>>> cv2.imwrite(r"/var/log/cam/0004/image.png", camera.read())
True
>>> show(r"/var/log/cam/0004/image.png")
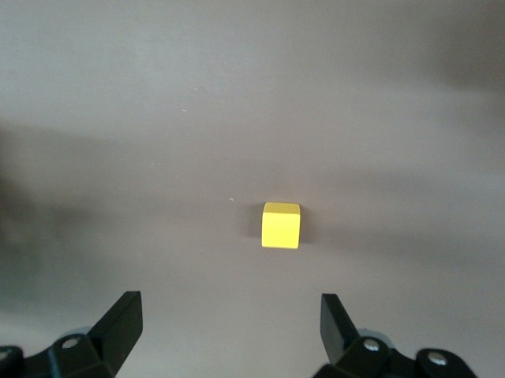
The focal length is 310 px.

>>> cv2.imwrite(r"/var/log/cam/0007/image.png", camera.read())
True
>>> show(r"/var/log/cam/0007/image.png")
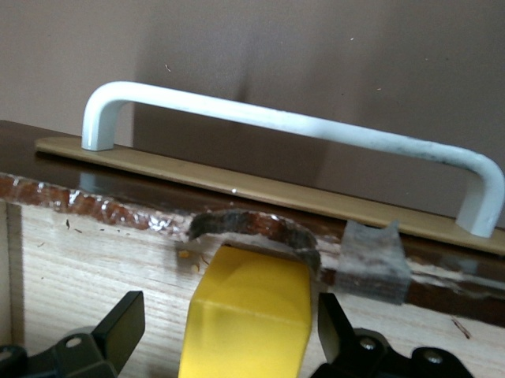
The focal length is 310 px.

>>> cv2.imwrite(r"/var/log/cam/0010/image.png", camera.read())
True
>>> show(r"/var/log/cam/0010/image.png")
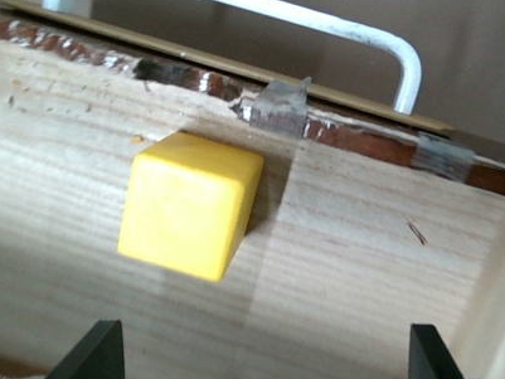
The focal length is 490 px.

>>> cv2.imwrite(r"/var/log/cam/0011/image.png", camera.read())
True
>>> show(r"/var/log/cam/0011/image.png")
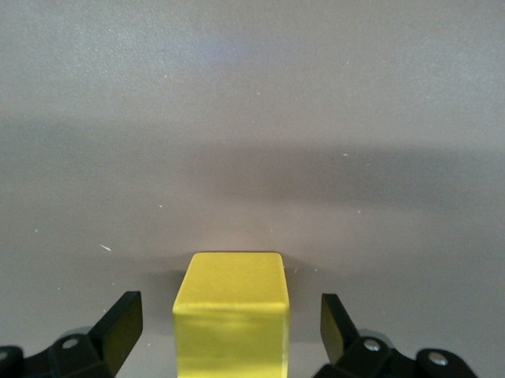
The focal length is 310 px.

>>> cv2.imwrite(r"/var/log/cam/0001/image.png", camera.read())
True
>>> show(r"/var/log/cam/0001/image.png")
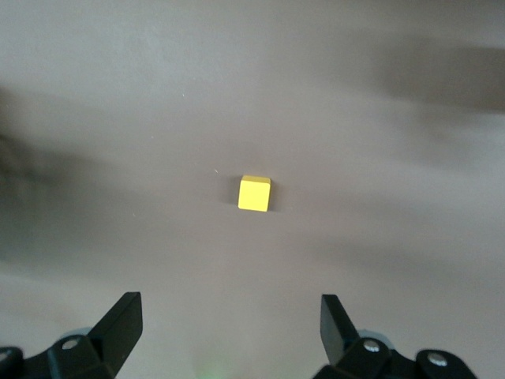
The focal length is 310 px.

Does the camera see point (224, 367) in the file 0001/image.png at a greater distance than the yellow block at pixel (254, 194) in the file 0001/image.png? Yes
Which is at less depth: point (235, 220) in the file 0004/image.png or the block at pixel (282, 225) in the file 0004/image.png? The block at pixel (282, 225) in the file 0004/image.png
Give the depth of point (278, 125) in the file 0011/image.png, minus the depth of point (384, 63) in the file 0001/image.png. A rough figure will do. -337 millimeters
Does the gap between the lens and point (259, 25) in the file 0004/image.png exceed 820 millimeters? No
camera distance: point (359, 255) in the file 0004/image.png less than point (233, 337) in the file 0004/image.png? Yes
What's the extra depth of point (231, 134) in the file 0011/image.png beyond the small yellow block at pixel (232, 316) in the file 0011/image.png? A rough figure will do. 28 millimeters
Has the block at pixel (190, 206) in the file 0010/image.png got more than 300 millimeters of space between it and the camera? No
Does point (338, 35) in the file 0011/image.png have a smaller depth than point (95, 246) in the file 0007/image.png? Yes
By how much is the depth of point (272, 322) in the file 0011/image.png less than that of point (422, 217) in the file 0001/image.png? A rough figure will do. 419 millimeters
